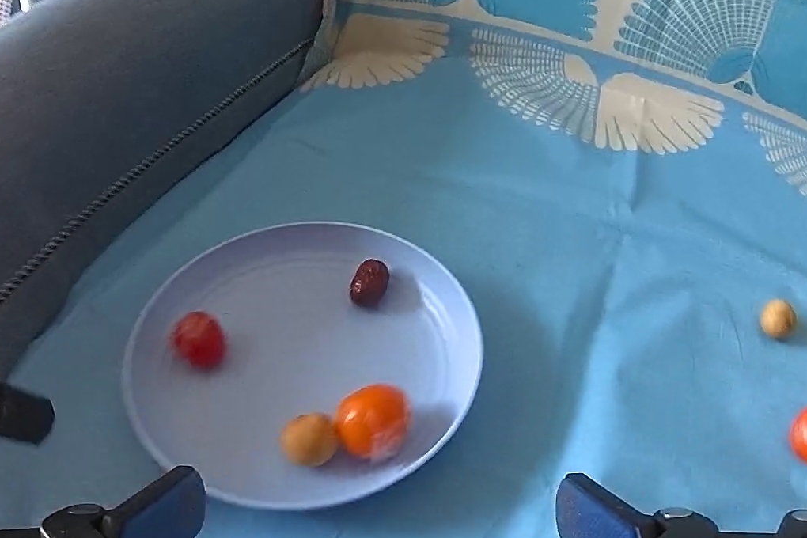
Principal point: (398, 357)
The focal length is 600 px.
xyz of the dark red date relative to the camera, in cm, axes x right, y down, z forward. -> (-0.8, -3.2, 34.9)
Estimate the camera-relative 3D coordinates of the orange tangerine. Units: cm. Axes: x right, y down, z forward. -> (-0.4, 3.9, 28.1)
